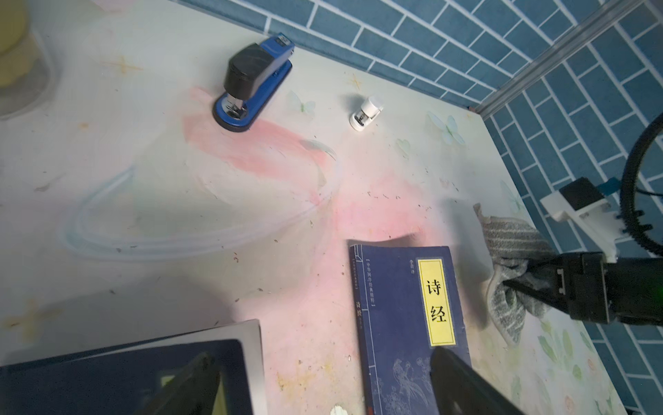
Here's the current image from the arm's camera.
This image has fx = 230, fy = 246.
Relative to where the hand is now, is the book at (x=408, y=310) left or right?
Right.
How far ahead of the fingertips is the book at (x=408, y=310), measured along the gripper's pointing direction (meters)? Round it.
0.13 m.
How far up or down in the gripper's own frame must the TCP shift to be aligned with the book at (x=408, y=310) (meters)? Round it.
0.11 m down.
